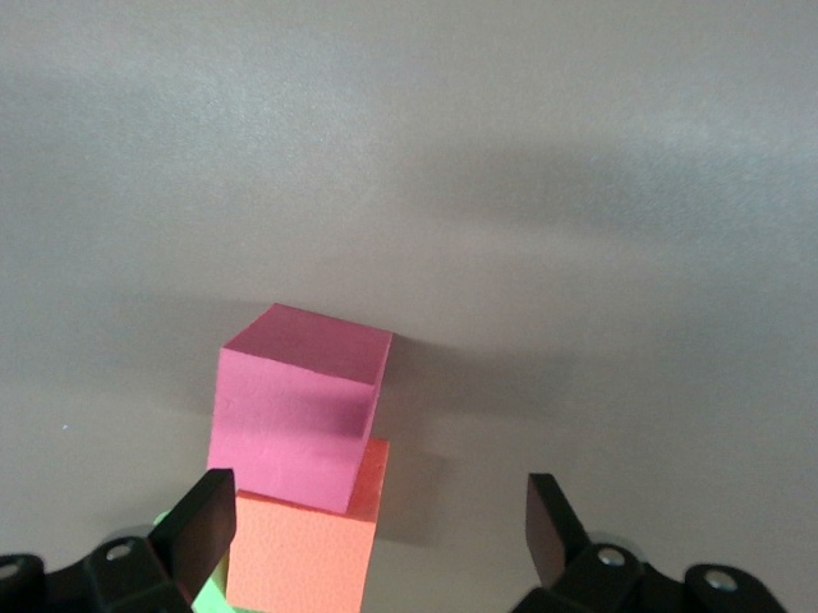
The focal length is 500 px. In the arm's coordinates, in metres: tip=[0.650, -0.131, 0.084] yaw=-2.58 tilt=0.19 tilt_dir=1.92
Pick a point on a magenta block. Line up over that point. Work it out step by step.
Magenta block: at (300, 409)
Where the gripper would land: (399, 387)
Offset right in the picture ≈ -0.033 m
Offset up in the picture ≈ 0.016 m, ignoring height (the point only appears below the landing spot because of the viewpoint)
Picture right, in the arm's axes = (cos(yaw), sin(yaw)) = (cos(-2.58), sin(-2.58)) = (-0.846, -0.533)
Picture up, in the arm's axes = (-sin(yaw), cos(yaw)) = (0.533, -0.846)
Move = offset right × picture right + offset up × picture up = -0.033 × (-0.846, -0.533) + 0.016 × (0.533, -0.846) = (0.036, 0.004) m
Target = tip + move = (0.650, -0.131) + (0.036, 0.004) = (0.686, -0.127) m
Distance to move = √(0.036² + 0.004²) = 0.036 m
Already lined up (within 0.02 m)? 0.036 ≥ 0.02, so no
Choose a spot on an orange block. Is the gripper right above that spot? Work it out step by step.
Orange block: at (300, 556)
Where the gripper would land: (399, 387)
Offset right in the picture ≈ -0.039 m
Offset up in the picture ≈ -0.051 m
Picture right, in the arm's axes = (cos(yaw), sin(yaw)) = (cos(-2.58), sin(-2.58)) = (-0.846, -0.533)
Picture up, in the arm's axes = (-sin(yaw), cos(yaw)) = (0.533, -0.846)
Move = offset right × picture right + offset up × picture up = -0.039 × (-0.846, -0.533) + (-0.051) × (0.533, -0.846) = (0.006, 0.064) m
Target = tip + move = (0.650, -0.131) + (0.006, 0.064) = (0.656, -0.067) m
Distance to move = √(0.006² + 0.064²) = 0.064 m
Lined up (within 0.02 m)? 0.064 ≥ 0.02, so no
